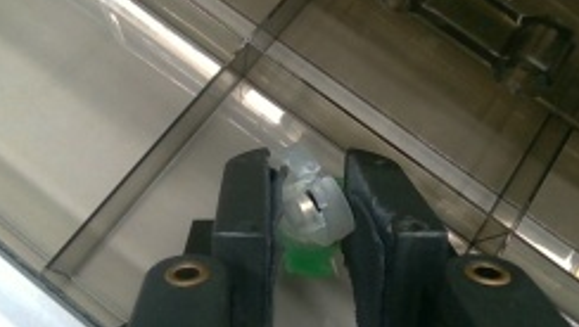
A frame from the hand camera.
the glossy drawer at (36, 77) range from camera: 12.7cm
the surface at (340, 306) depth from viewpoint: 12.2cm
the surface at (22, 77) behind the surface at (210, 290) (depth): 6.0cm
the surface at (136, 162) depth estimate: 12.5cm
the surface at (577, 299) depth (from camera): 13.1cm
